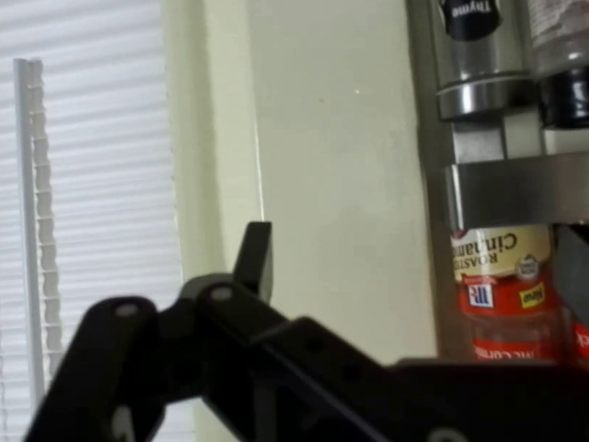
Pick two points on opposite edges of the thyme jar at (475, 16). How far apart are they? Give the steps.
Physical span ≈ 3.9 cm
Opposite edges: (430, 22), (523, 11)
Apparent span = √((523 − 430)² + (22 − 11)²) = 94 px
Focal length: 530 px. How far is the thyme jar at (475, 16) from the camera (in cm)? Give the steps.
Distance from the camera = focal length × physical span / apparent span = 530 × 3.9 / 94 = 22.0 cm
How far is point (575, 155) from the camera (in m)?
0.187
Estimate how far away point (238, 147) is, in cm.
40.2
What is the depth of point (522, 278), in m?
0.222
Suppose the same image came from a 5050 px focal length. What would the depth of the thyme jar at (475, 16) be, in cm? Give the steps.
Distance from the camera = focal length × physical span / apparent span = 5050 × 3.9 / 94 = 209.5 cm
